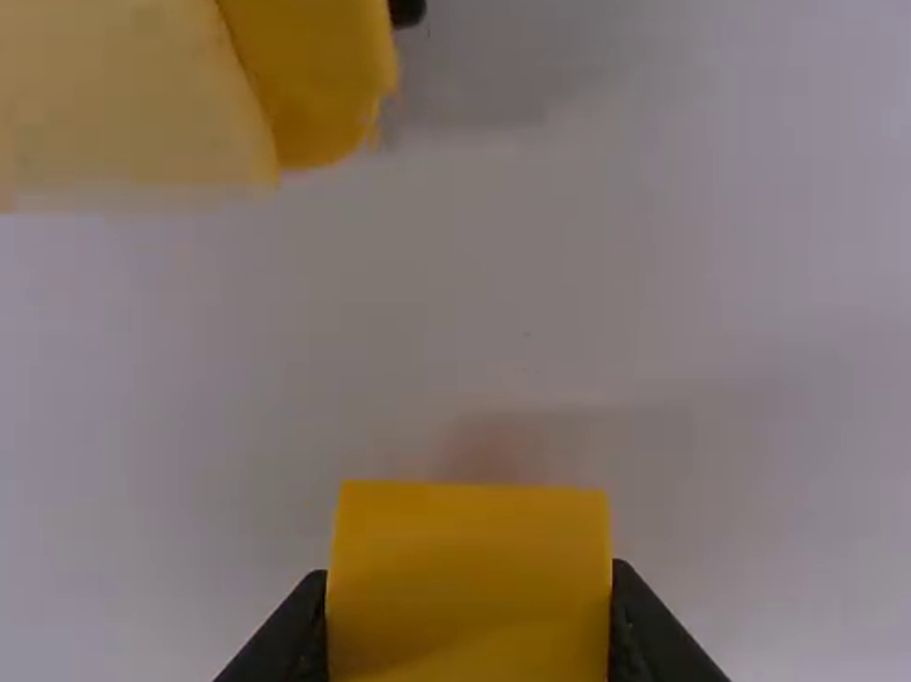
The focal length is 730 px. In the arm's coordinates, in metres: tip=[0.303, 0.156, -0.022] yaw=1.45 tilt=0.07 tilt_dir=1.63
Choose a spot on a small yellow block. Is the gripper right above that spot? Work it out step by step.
Small yellow block: pixel (469, 563)
Where the gripper would land: (464, 605)
Gap right in the picture ~ 0.000 m
Gap up in the picture ~ 0.015 m
Picture right, in the arm's axes = (cos(yaw), sin(yaw)) = (cos(1.45), sin(1.45)) = (0.121, 0.993)
Picture up, in the arm's axes = (-sin(yaw), cos(yaw)) = (-0.993, 0.121)
Move = gap right * picture right + gap up * picture up = 0.000 * (0.121, 0.993) + 0.015 * (-0.993, 0.121) = (-0.015, 0.002) m
New position = tip + move = (0.303, 0.156) + (-0.015, 0.002) = (0.288, 0.158) m
Length of the move = sqrt((-0.015)**2 + 0.002**2) = 0.015 m
Lined up (within 0.02 m)? 0.015 < 0.02, so yes
